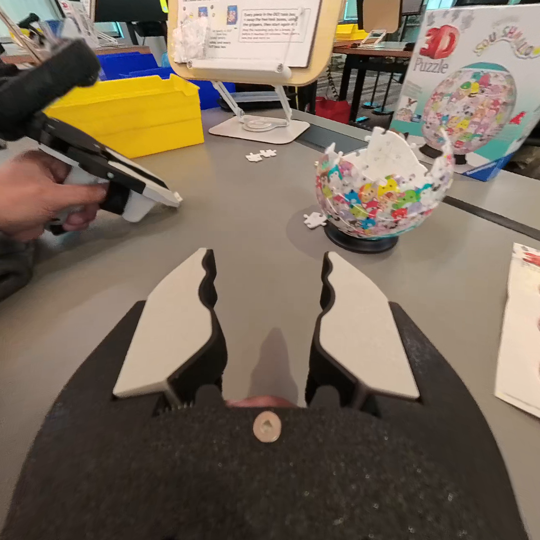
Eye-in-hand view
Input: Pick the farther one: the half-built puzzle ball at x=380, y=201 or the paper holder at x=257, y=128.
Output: The paper holder sits farther back.
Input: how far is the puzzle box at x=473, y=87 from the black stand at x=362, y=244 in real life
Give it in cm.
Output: Straight line: 31.0cm.
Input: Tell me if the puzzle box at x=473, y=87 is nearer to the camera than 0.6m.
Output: Yes.
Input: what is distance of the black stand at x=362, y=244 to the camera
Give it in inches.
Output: Approximately 10.5in.
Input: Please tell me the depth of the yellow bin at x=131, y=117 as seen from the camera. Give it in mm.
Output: I'd estimate 427mm.
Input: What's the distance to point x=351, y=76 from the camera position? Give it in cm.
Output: It's about 362.4cm away.
